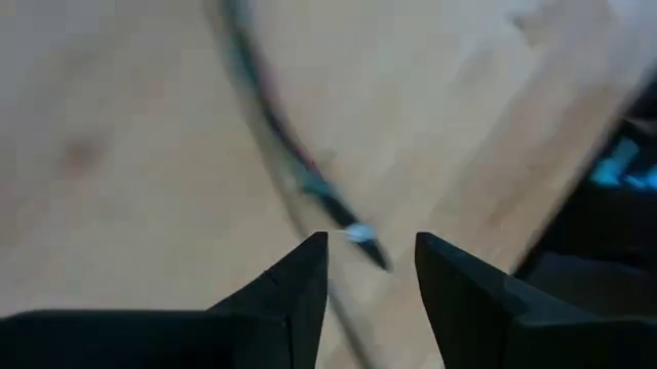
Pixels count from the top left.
the surface at (390,77) z distance from camera ... 236 mm.
d(the surface at (184,192), the surface at (466,297)) ... 174 mm.
range the surface at (390,77) to the surface at (393,174) ... 70 mm.
greater camera distance (the surface at (552,39), the surface at (184,192)) ... The surface at (552,39).
closer: the surface at (466,297) or the surface at (393,174) ... The surface at (466,297).
sensor-to-surface at (266,154) distance ... 211 mm.
